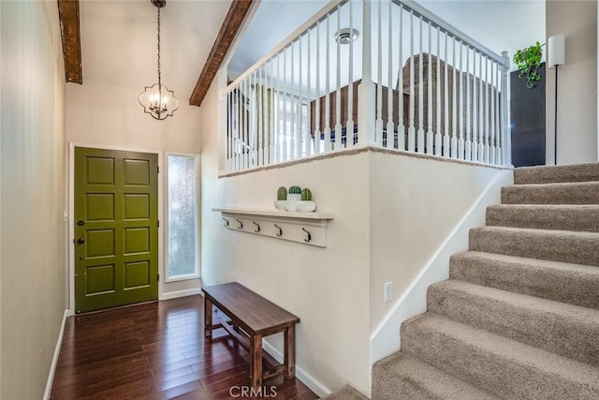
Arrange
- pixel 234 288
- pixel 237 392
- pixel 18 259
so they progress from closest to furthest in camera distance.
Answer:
pixel 18 259, pixel 237 392, pixel 234 288

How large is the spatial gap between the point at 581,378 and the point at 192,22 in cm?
420

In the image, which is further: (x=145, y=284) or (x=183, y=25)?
(x=145, y=284)

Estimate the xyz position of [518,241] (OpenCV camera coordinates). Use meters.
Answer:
(1.52, 0.29, 2.16)

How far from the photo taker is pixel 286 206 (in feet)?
7.54

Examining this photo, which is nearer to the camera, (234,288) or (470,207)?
(470,207)

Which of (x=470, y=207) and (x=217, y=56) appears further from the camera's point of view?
(x=217, y=56)

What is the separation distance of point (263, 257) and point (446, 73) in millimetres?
2124

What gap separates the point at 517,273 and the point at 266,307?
1.79 m

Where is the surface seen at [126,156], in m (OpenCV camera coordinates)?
(-2.23, -0.55, 4.00)

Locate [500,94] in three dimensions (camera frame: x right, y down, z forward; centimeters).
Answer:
(185, -97, 286)

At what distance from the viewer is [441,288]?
2068mm

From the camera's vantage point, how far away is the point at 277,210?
243 cm

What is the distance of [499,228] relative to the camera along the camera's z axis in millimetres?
2414

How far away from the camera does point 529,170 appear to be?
112 inches

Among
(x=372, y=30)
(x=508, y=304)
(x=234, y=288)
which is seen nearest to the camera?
(x=508, y=304)

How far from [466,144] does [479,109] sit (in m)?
0.49

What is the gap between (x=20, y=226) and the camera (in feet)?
4.46

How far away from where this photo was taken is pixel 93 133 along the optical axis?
12.5ft

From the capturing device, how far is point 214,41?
3.69m

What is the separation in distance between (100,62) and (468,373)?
450cm

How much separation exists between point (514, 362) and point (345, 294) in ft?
2.87

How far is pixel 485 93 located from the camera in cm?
277
